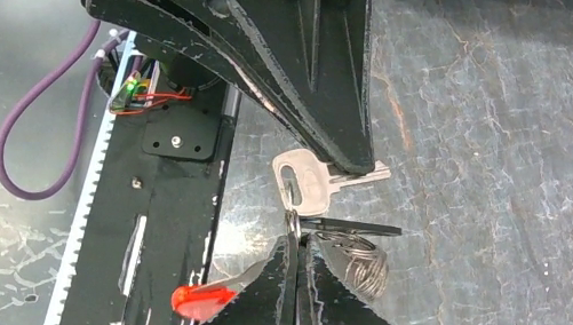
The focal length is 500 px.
<question>Guess how far the surface at 381,137 is from the lens.</question>
<answer>Approximately 46.9 cm.</answer>
<question>what depth is the surface at 213,232 at</question>
<answer>About 44.3 cm.</answer>
<question>Can you tell me whether the surface at 200,38 or the surface at 47,55 is closer to the camera?</question>
<answer>That's the surface at 200,38.</answer>
<question>Quick one: depth of the surface at 359,211?</question>
<answer>44.3 cm, roughly.</answer>
